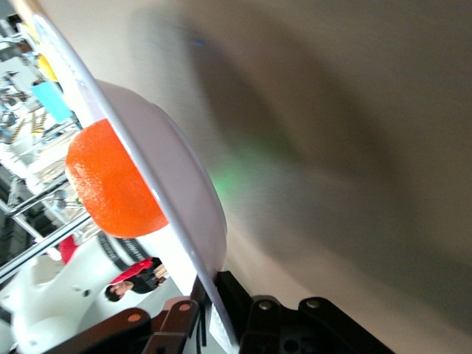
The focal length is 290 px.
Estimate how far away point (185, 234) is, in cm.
10.7
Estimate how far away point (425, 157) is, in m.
0.087
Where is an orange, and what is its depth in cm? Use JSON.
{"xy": [107, 181], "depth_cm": 14.0}
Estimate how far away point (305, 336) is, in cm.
9.7
